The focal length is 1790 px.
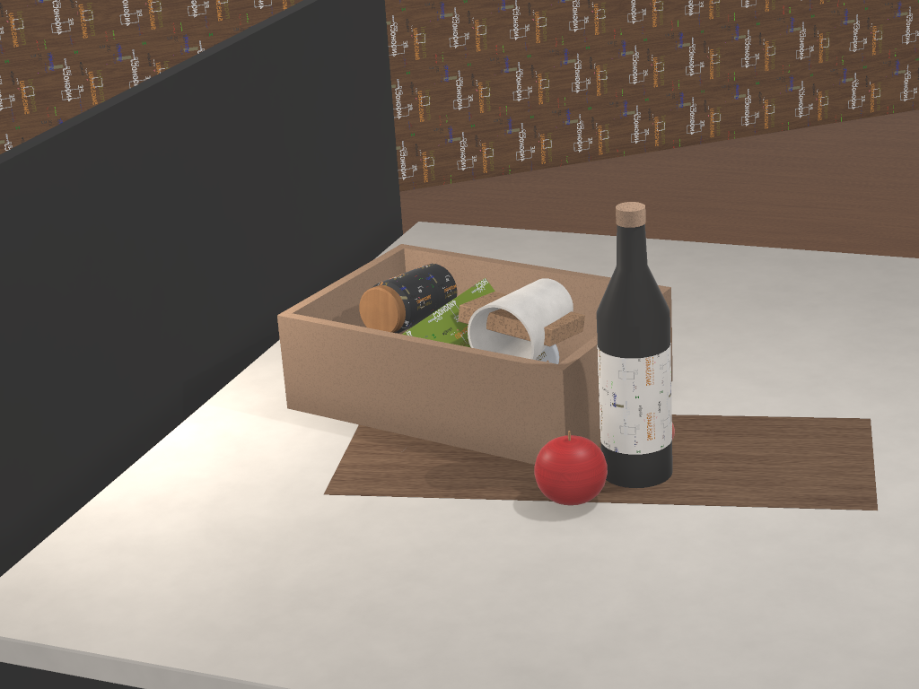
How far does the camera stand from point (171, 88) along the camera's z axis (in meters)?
2.086

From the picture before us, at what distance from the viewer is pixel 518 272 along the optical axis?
2185 millimetres

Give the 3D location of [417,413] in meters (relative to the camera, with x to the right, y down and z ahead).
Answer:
(-0.047, 0.078, 2.023)

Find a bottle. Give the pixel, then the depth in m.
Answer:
[634,363], 1.837 m

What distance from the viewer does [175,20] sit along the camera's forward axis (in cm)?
477.4

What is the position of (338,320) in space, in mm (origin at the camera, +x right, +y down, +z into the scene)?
(-146, -29, 2171)

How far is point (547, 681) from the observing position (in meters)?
1.575

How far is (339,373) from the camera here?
2.065 metres

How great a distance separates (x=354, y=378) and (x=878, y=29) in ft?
12.424

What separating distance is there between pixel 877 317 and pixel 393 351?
2.176 ft

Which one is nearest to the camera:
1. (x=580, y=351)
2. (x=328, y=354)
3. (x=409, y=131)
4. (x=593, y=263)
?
(x=580, y=351)

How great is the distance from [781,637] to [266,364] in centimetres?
86.8

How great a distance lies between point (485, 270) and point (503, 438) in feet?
1.023

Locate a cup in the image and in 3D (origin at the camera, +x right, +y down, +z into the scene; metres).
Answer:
(530, 311), at (0.080, -0.037, 2.005)

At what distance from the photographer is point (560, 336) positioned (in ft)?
6.661

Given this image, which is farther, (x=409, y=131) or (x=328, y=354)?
(x=409, y=131)

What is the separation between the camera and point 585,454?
183.6 centimetres

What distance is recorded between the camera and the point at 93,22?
4.711 metres

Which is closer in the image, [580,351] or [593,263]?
[580,351]
